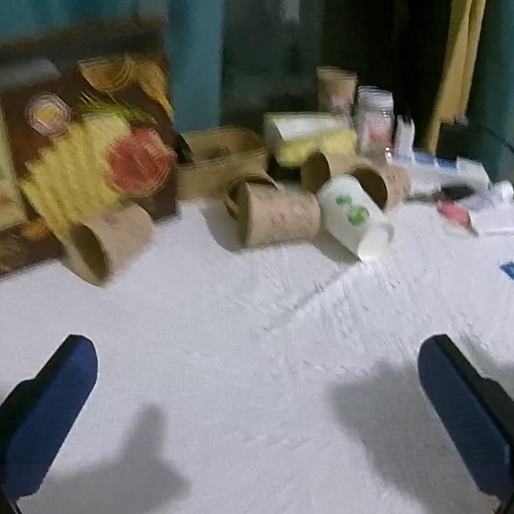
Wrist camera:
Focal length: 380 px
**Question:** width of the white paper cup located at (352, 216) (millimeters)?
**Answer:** 61mm

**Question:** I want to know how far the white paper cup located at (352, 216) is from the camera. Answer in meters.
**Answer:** 0.412m

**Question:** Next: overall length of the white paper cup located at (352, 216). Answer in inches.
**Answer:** 4.1in

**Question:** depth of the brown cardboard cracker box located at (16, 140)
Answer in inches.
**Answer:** 13.0in

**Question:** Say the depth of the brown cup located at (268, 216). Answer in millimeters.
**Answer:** 413mm

